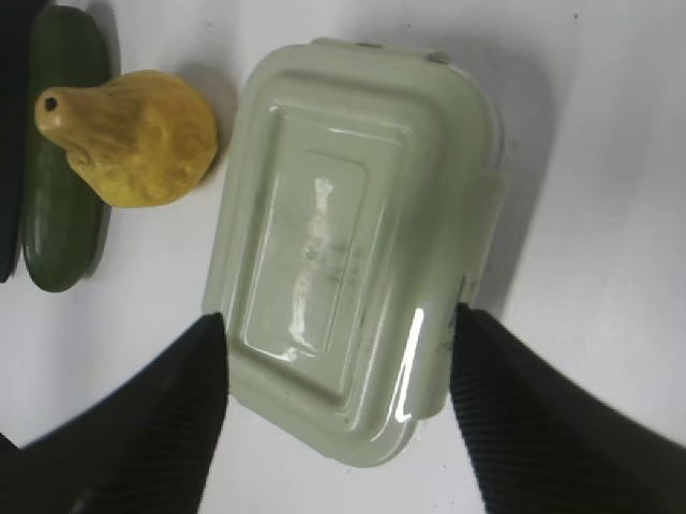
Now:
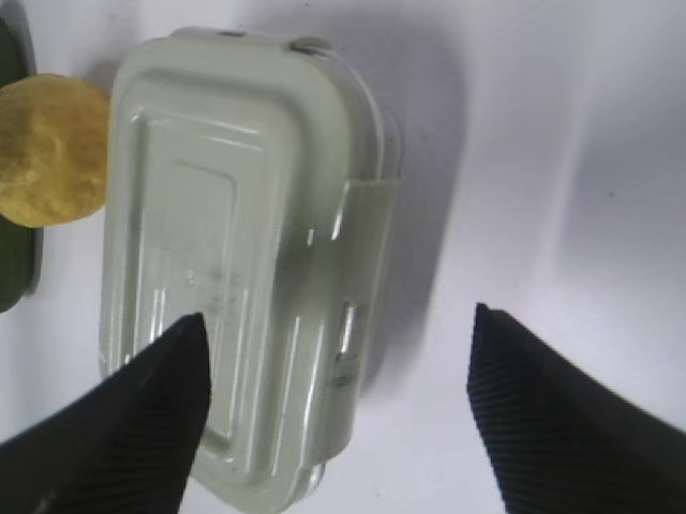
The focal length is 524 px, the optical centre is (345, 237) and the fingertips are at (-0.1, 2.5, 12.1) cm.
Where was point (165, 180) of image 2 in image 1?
[296, 165]
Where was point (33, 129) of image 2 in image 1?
[145, 118]
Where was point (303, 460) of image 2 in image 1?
[413, 413]
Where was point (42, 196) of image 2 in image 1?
[140, 179]
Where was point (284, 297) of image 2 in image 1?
[409, 267]
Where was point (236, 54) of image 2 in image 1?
[379, 61]
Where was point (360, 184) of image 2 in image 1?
[488, 174]
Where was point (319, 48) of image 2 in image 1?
[447, 61]
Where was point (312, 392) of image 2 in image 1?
[427, 352]
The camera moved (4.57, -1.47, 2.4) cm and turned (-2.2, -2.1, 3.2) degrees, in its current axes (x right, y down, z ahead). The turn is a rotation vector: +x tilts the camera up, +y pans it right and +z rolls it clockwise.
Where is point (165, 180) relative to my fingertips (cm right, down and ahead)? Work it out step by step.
In image 1: (296, 165)
Lens distortion: small
With the camera's turn undone = (296, 165) rotated by (2.2, 2.1, -3.2) degrees = (311, 147)
Shift in x = 311 − 165 = 146 px
Pixels from centre = 311 − 345 = -34 px
Depth = (focal length × move right − pixels from centre × move ahead) ÷ shift = (524 × 4.57 − (-34) × 2.4) ÷ 146 = (2394.68 − (-81.6)) ÷ 146 = 2476.28 ÷ 146 = 17.0 cm
Right of the camera = (x − centre x) × depth ÷ focal length = (165 − 345) × 17.0 ÷ 524 = -5.8 cm
Down from the camera = (y − centre y) × depth ÷ focal length = (180 − 237) × 17.0 ÷ 524 = -1.8 cm
Offset = (right, down, depth) − fingertips = (-5.8, -1.8, 17.0) − (-0.1, 2.5, 12.1) = (-5.7, -4.3, 4.9) cm
Would closing now pinch that exact spot? no
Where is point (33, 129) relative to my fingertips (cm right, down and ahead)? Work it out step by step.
In image 1: (145, 118)
Lens distortion: small
With the camera's turn undone = (145, 118) rotated by (2.2, 2.1, -3.2) degrees = (158, 109)
Shift in x = 158 − 33 = 125 px
Pixels from centre = 158 − 345 = -187 px
Depth = (focal length × move right − pixels from centre × move ahead) ÷ shift = (524 × 4.57 − (-187) × 2.4) ÷ 125 = (2394.68 − (-448.8)) ÷ 125 = 2843.48 ÷ 125 = 22.7 cm
Right of the camera ≈ -13.3 cm
Down from the camera ≈ -4.7 cm
Offset = (right, down, depth) − fingertips = (-13.3, -4.7, 22.7) − (-0.1, 2.5, 12.1) = (-13.2, -7.2, 10.6) cm
Would closing now pinch that exact spot? no
